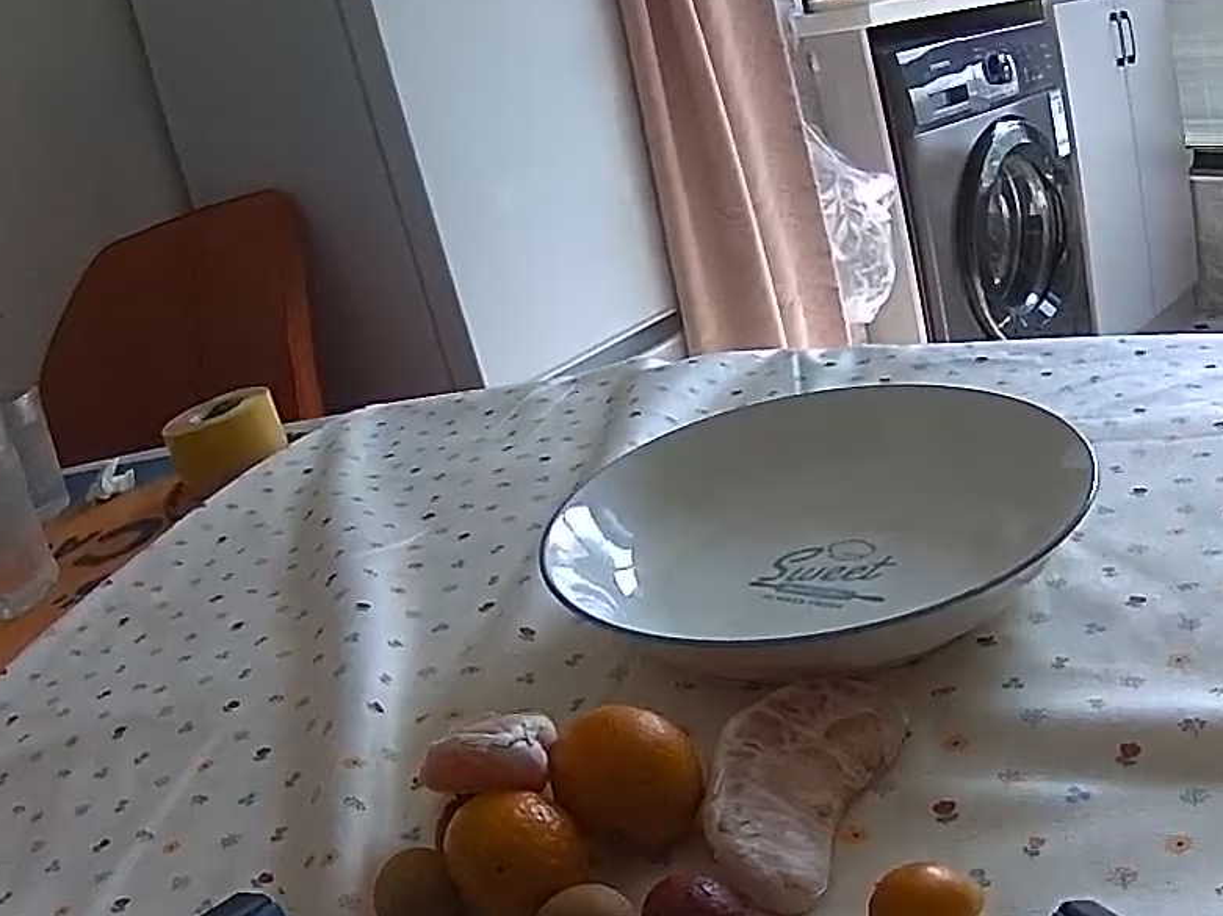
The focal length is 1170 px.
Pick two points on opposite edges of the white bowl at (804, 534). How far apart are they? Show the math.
True span ≈ 19.3 cm
Endpoints: (540, 563), (1088, 505)
Apparent span = √((1088 - 540)² + (563 - 505)²) = 551 px
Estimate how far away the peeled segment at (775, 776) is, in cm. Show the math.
True span ≈ 4.0 cm
Endpoints: (717, 744), (843, 813)
Apparent span = √((843 - 717)² + (813 - 744)²) = 144 px
Distance from the camera = focal length × true span / apparent span = 1170 × 4.0 / 144 = 32.5 cm
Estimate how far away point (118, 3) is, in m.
1.290
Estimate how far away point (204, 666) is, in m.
0.490
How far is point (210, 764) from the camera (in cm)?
42.1
